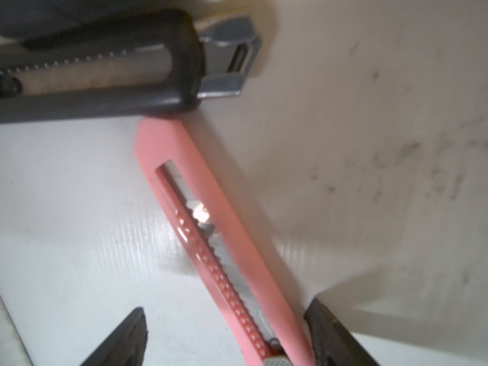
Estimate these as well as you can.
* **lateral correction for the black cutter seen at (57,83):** 6 cm to the left
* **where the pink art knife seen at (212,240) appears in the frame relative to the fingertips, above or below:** above
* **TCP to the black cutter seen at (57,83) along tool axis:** 3 cm
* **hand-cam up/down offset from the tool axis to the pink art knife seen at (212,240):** 3 cm up
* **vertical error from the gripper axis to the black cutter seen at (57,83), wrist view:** 9 cm up
